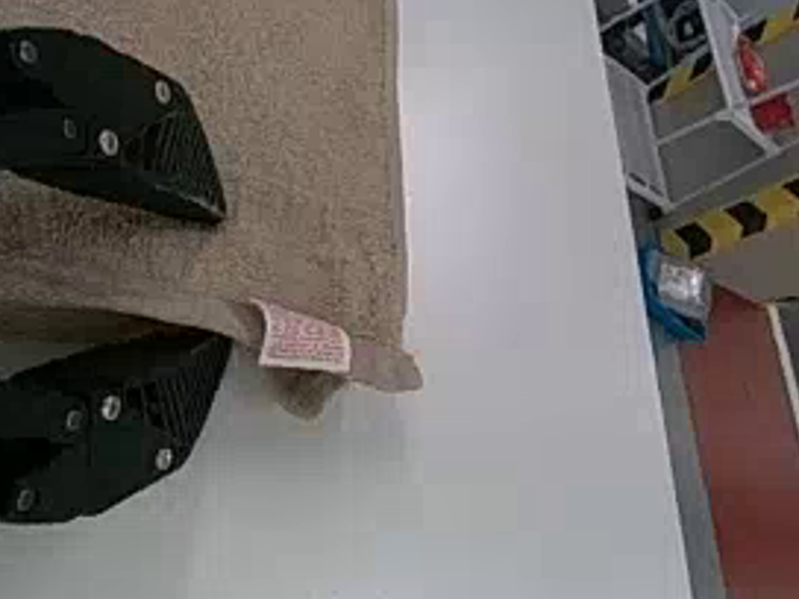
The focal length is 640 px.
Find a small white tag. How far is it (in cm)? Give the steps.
Position in the image: (306, 345)
Edges: (298, 369), (304, 316)
Size in pixels = sqrt((304 - 298)**2 + (369 - 316)**2) = 53 px
Real size ~ 1.7 cm
Depth = focal length * real size / size in pixels = 640 * 1.7 / 53 = 20.5 cm
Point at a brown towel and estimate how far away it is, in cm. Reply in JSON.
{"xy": [245, 4], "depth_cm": 25.8}
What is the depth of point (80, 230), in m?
0.186
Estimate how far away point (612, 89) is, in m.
2.255
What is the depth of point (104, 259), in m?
0.186
